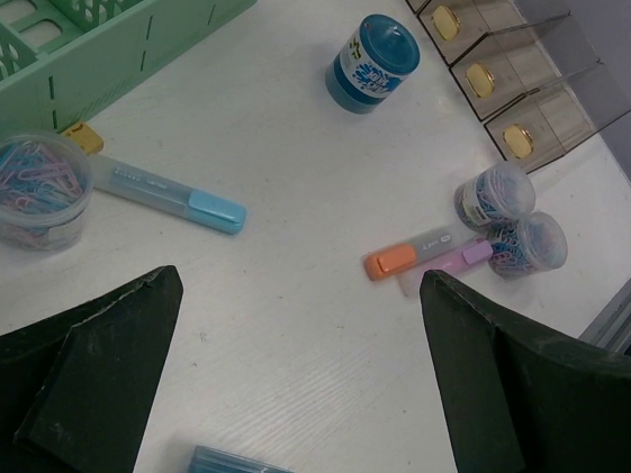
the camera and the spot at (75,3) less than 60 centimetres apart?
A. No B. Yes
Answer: B. Yes
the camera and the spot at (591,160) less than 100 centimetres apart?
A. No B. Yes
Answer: B. Yes
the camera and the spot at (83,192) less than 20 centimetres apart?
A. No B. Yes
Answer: A. No
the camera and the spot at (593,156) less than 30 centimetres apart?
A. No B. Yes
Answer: A. No
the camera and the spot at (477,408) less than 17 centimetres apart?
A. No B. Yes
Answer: B. Yes
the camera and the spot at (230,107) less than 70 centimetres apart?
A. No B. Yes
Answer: B. Yes
